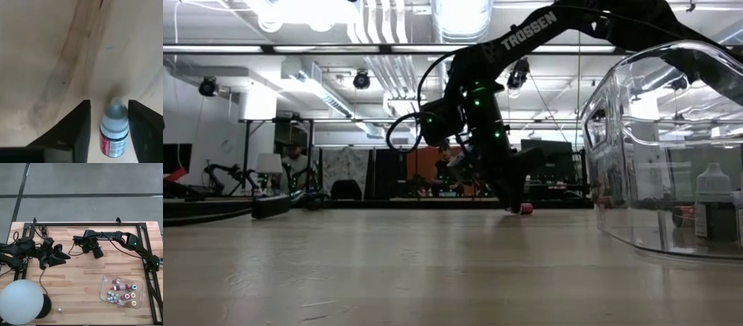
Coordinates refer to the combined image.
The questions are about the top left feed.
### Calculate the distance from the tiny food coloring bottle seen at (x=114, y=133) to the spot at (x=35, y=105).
2 in

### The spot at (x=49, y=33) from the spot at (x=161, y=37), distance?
2 in

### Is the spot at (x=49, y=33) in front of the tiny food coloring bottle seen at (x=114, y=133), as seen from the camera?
yes

